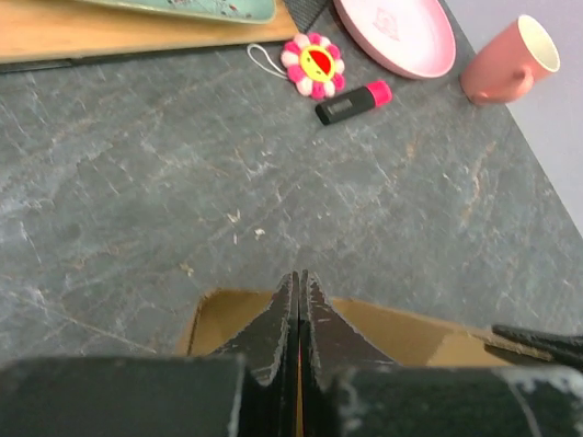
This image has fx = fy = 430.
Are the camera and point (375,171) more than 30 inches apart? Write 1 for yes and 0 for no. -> 0
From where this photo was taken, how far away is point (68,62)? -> Roughly 31.8 centimeters.
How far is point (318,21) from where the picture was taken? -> Depth: 48.8 centimeters.
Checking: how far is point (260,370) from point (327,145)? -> Approximately 37.1 centimeters.
